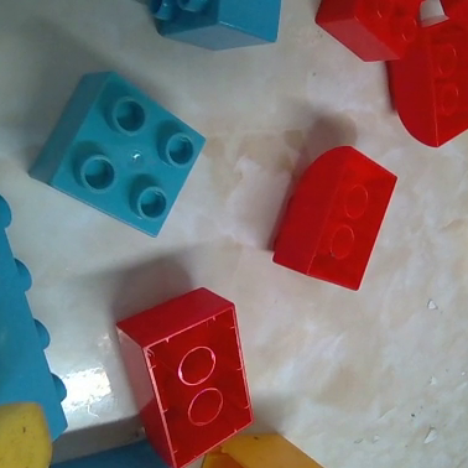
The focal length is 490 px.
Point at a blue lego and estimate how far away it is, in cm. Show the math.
Position in the image: (118, 154)
Edge pixels: (61, 118), (183, 183)
Span in the image = √((183 − 61)² + (183 − 118)²) = 138 px
Real span ≈ 3.5 cm
Distance = focal length × real span ÷ span in the image = 490 × 3.5 ÷ 138 = 12.4 cm
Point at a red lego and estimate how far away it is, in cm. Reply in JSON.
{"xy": [178, 346], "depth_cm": 14.7}
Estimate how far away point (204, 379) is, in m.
0.154
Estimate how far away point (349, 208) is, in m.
0.180
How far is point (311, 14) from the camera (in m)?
0.175
